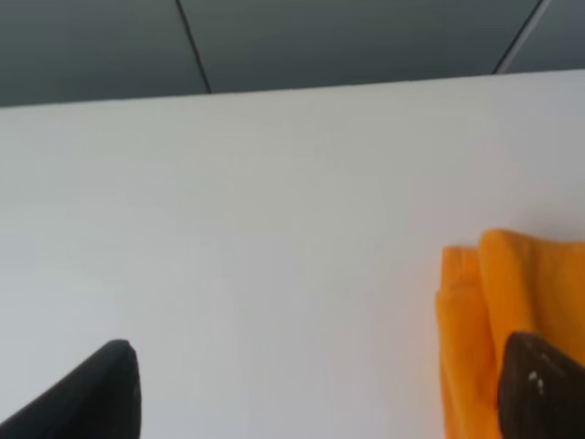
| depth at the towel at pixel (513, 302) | 385 mm. |
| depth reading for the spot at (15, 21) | 503 mm. |
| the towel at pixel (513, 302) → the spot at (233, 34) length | 348 mm. |
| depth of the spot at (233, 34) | 533 mm. |
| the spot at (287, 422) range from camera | 415 mm. |
